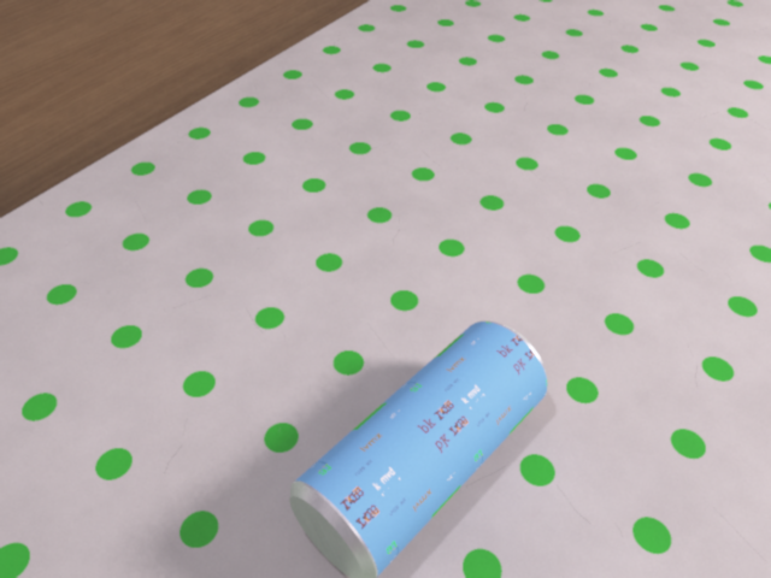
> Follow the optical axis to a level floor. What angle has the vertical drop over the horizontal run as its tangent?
approximately 47 deg
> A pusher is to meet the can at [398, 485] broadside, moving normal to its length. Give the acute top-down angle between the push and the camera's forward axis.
approximately 47 deg
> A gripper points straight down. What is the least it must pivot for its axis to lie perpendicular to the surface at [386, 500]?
approximately 32 deg
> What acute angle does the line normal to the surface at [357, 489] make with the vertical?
approximately 8 deg
